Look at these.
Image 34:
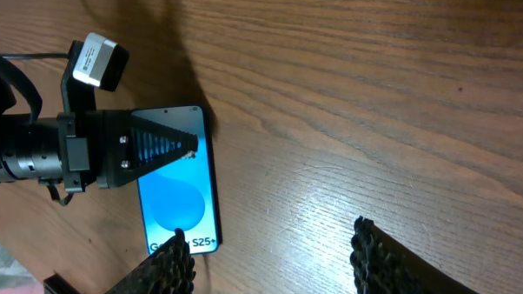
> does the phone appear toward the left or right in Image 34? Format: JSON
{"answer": "left"}
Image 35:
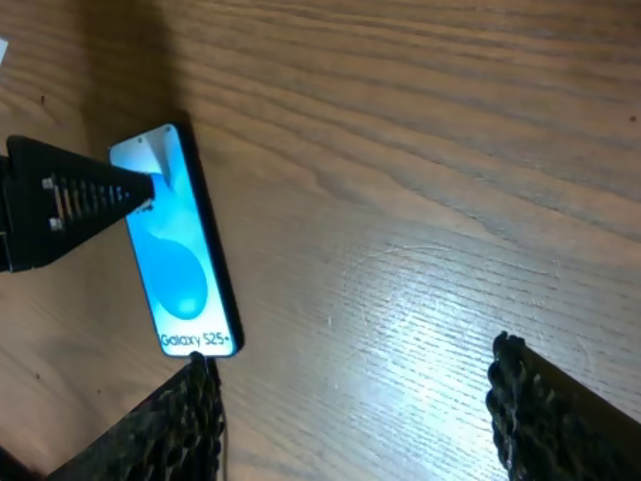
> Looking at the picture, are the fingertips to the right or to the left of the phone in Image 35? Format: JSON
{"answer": "right"}
